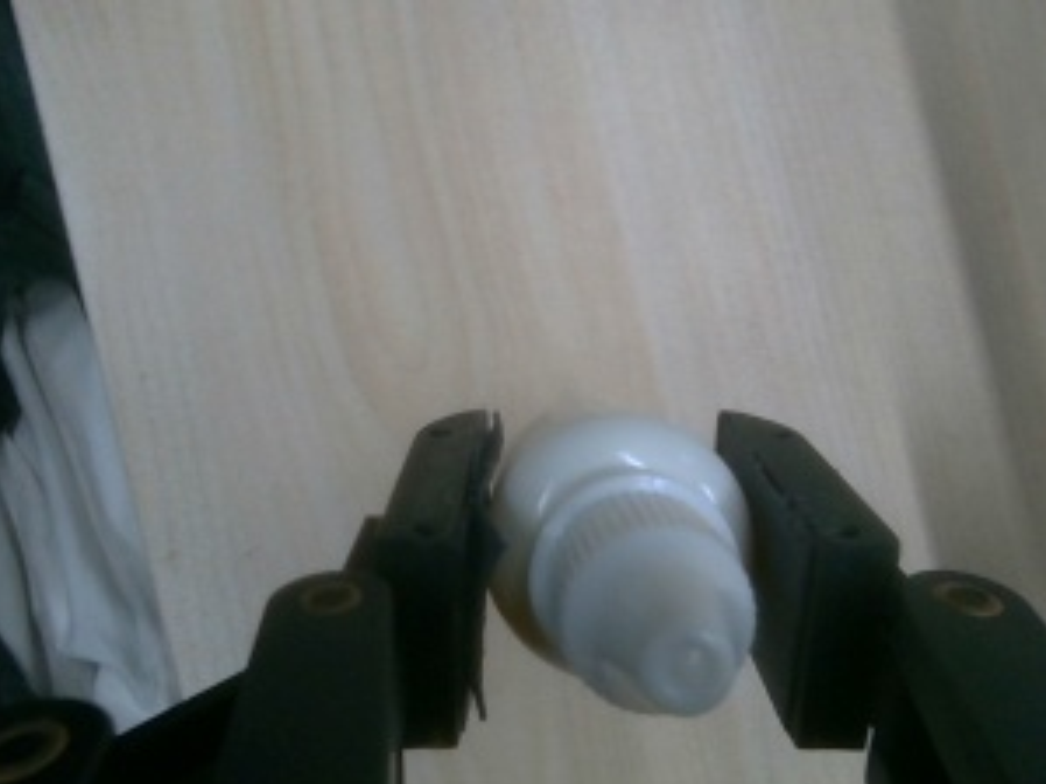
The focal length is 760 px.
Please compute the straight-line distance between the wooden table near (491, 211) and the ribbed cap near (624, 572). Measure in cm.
9.9 cm
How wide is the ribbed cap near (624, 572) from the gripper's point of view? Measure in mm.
22 mm
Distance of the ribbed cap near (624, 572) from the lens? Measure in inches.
2.8 in
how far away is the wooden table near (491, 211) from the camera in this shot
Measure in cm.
15.2 cm
